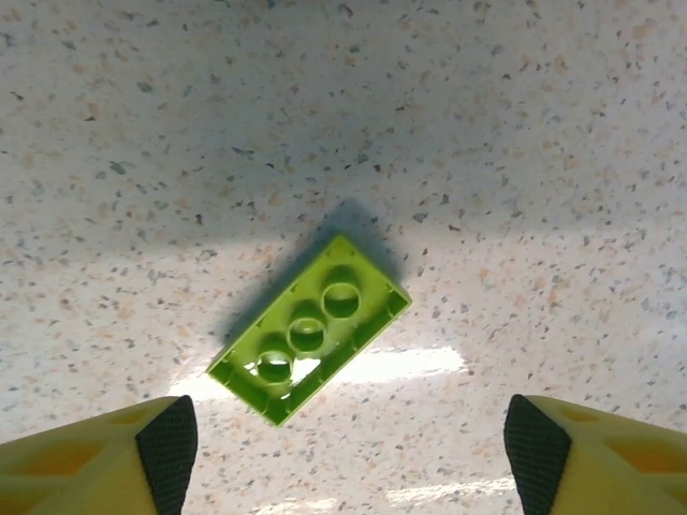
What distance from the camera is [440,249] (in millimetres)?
140

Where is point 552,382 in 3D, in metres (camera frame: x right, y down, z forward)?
(0.077, 0.045, 0.154)

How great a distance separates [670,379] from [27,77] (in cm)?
23.9

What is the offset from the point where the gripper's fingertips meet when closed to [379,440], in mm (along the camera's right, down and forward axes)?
(12, 34, 67)

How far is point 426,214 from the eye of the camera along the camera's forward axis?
13.7 cm

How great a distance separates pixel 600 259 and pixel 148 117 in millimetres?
154

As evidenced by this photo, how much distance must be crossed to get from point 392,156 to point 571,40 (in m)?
0.062

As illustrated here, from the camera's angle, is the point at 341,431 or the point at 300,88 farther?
the point at 341,431

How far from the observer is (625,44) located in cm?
12.4

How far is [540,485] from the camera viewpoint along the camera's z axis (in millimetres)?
79

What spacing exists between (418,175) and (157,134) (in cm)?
8.2

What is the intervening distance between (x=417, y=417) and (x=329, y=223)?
0.081 metres

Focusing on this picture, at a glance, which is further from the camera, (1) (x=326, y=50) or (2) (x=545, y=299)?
(2) (x=545, y=299)

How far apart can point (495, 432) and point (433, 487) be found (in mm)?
34

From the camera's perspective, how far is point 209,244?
13.8cm

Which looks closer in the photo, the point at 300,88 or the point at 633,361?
the point at 300,88

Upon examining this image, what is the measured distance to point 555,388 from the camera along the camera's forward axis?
0.509 feet

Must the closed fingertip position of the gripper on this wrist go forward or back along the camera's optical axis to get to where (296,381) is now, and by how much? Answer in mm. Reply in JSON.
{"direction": "forward", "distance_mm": 54}

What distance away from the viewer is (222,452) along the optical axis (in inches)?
6.32

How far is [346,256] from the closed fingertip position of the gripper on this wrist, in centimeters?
5.6

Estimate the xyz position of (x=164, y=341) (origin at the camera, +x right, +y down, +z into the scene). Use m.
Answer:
(-0.064, 0.028, 0.148)

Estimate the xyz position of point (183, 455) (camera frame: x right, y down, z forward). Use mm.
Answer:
(-34, 41, 87)

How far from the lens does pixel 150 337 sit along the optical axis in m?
0.147

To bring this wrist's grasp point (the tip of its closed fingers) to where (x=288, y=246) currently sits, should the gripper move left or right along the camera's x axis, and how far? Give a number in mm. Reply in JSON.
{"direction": "left", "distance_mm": 20}

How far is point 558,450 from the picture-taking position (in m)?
0.072
